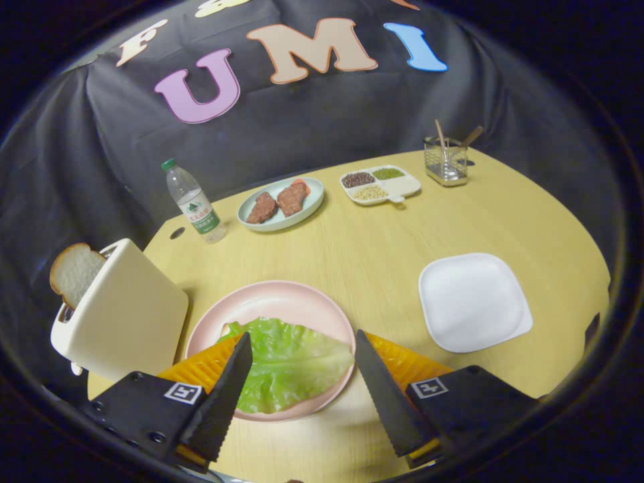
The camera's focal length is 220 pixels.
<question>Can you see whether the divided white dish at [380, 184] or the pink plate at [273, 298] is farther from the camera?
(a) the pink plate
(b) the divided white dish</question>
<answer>(b) the divided white dish</answer>
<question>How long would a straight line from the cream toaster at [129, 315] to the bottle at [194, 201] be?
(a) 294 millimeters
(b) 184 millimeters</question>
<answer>(a) 294 millimeters</answer>
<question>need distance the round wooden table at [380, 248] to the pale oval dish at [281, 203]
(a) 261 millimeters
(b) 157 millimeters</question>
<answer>(a) 261 millimeters</answer>
